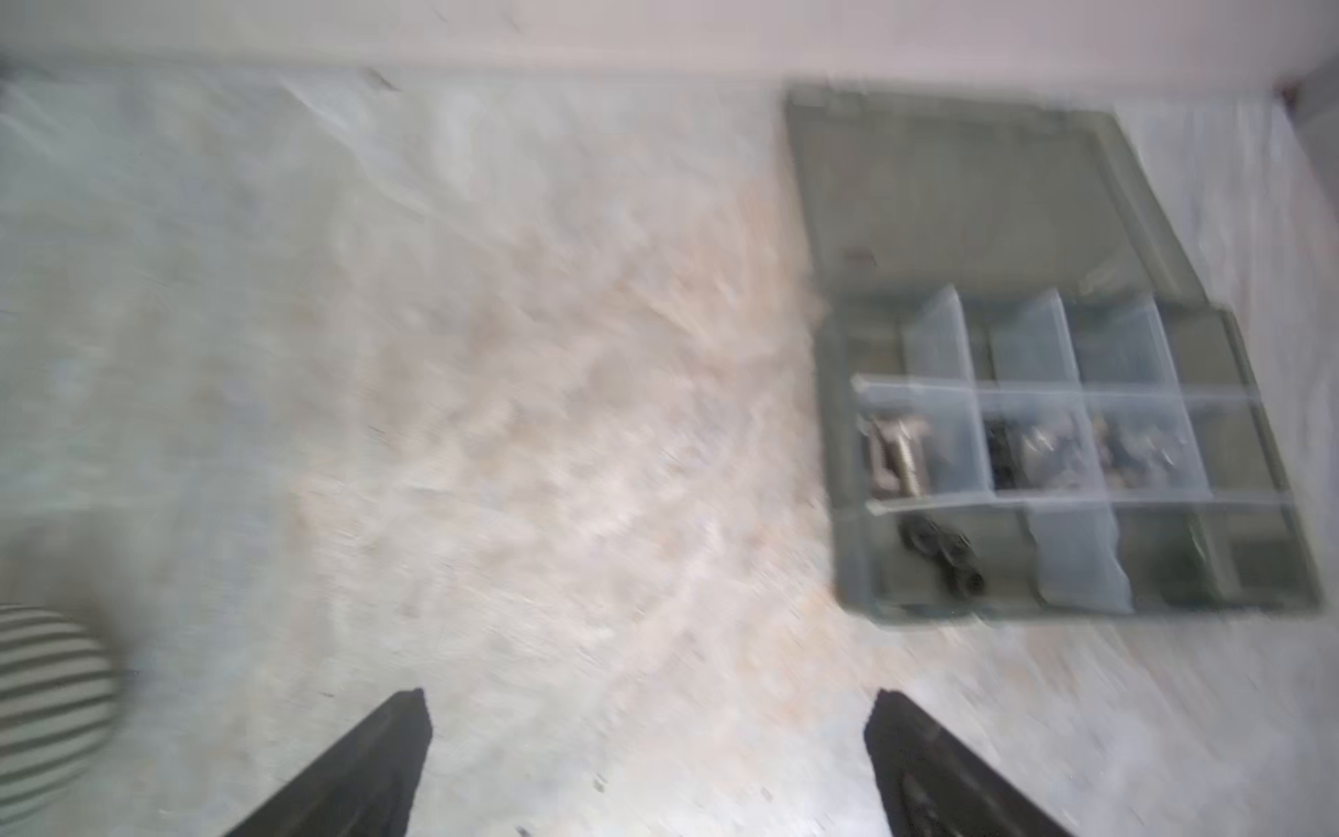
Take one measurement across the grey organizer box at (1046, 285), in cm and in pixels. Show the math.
True size ≈ 40.7 cm
Opposite edges: (1028, 106), (1080, 614)
Size in pixels = √((1080 - 1028)² + (614 - 106)²) = 511 px
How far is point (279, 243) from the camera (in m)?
0.33
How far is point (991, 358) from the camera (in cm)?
35.6
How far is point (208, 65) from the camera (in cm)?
35.8
